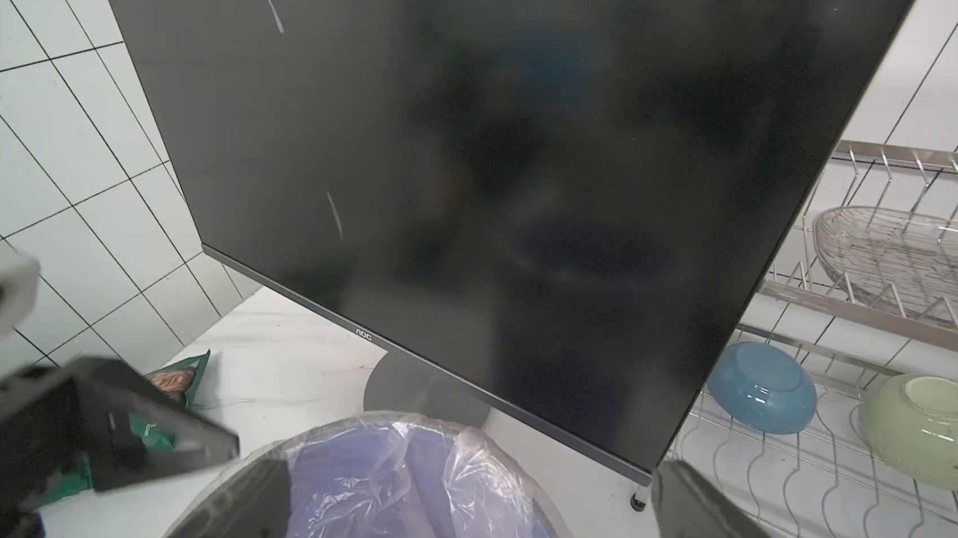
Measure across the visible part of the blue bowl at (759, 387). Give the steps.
Actual span ≈ 10.2 cm
Edges: (746, 425), (785, 352)
Span in the image = √((785 - 746)² + (425 - 352)²) = 83 px
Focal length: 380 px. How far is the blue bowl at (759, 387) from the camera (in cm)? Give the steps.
Distance = focal length × actual span / span in the image = 380 × 10.2 / 83 = 46.7 cm
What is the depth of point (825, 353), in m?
0.51
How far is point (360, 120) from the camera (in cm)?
28.1
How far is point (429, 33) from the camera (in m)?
0.23
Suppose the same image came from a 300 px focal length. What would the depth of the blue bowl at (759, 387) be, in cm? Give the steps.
Distance = focal length × actual span / span in the image = 300 × 10.2 / 83 = 36.9 cm
